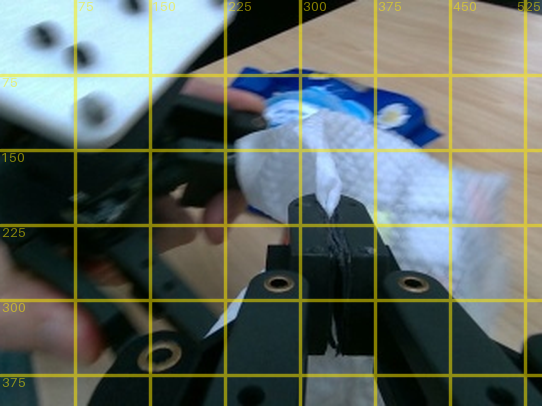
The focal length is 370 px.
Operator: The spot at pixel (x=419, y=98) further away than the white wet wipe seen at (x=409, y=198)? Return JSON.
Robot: {"value": true}
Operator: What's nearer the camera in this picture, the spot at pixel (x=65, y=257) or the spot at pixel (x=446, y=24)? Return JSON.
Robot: {"value": "spot at pixel (x=65, y=257)"}
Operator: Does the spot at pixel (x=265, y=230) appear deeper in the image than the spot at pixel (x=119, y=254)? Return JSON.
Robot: {"value": true}
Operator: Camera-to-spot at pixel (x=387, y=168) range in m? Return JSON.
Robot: {"value_m": 0.128}
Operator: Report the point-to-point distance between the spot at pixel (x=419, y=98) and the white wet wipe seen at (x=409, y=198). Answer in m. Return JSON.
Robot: {"value_m": 0.257}
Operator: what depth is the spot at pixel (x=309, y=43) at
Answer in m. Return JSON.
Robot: {"value_m": 0.468}
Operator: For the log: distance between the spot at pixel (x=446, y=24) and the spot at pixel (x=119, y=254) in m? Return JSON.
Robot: {"value_m": 0.488}
